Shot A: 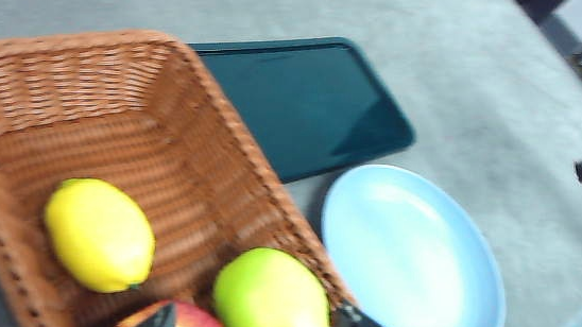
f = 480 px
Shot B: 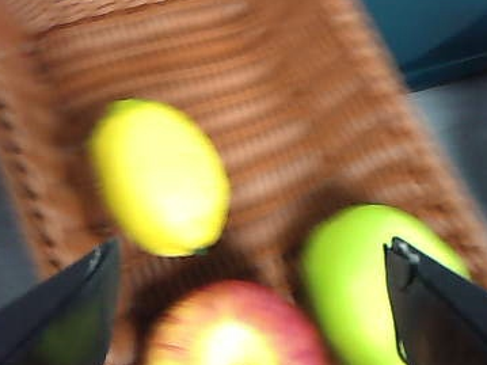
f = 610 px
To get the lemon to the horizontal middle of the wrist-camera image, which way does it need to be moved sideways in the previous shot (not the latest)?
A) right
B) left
A
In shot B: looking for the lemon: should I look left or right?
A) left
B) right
A
